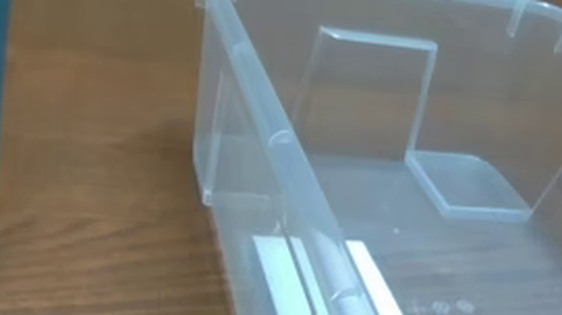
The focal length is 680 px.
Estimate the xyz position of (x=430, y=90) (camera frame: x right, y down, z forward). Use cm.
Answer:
(10.4, -4.8, 48.4)

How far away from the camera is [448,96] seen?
49.2cm

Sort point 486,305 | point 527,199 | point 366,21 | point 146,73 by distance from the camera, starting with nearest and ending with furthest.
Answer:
1. point 486,305
2. point 366,21
3. point 527,199
4. point 146,73

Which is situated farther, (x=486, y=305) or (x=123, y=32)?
(x=123, y=32)

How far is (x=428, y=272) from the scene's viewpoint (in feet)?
1.366

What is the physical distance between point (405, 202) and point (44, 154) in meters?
0.246

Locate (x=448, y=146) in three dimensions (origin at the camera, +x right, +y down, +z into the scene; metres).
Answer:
(0.124, -0.009, 0.516)

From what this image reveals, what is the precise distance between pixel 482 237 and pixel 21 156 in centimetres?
30.7

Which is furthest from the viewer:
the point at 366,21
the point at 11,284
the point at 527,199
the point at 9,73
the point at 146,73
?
the point at 146,73

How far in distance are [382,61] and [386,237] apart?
12.0 centimetres

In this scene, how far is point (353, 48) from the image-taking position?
454mm

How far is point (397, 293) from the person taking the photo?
38.8 cm

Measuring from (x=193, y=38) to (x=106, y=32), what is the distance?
0.079m

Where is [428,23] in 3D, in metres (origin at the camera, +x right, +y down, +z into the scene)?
(0.097, -0.090, 0.458)

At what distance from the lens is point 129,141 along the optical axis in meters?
0.475

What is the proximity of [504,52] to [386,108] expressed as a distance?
0.090 meters

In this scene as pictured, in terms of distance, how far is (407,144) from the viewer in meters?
0.506

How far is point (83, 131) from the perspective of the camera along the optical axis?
1.558 ft

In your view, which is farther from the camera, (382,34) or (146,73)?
(146,73)

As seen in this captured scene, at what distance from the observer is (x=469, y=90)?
49.2 centimetres

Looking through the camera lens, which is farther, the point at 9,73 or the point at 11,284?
the point at 9,73

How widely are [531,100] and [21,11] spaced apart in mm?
418

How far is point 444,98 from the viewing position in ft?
1.615
